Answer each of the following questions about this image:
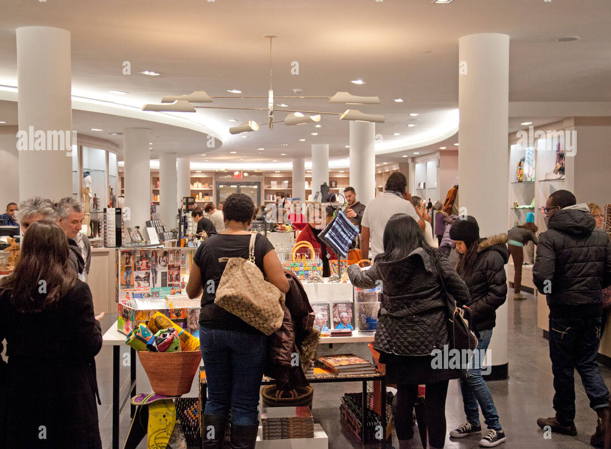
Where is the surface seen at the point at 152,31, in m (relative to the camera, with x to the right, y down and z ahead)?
(-1.64, -2.08, 6.34)

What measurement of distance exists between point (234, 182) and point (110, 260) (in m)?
23.1

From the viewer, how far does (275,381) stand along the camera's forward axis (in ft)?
11.8

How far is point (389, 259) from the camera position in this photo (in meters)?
3.47

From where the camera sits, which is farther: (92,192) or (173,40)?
(92,192)

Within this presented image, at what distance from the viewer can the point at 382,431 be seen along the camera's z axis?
12.5 feet

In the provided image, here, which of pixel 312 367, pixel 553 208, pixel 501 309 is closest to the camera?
pixel 312 367

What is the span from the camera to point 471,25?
612 cm

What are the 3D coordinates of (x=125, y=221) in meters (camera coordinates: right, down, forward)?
(-3.91, -0.06, 12.75)

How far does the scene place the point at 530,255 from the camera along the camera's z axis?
12.7 meters

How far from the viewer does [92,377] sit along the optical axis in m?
2.74

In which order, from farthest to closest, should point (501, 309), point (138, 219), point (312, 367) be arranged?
point (138, 219) → point (501, 309) → point (312, 367)

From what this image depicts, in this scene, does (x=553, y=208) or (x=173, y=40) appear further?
(x=173, y=40)

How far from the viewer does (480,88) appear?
20.5ft

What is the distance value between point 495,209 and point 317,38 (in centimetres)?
274

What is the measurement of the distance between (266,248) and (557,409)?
107 inches

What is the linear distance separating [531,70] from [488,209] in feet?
10.3

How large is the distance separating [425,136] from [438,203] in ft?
16.6

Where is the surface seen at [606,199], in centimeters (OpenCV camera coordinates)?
(567, -47, 1119)

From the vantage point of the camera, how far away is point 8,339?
2.53 metres

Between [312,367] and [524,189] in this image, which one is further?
[524,189]

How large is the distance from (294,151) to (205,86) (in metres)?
11.9

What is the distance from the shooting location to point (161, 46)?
7.04 m
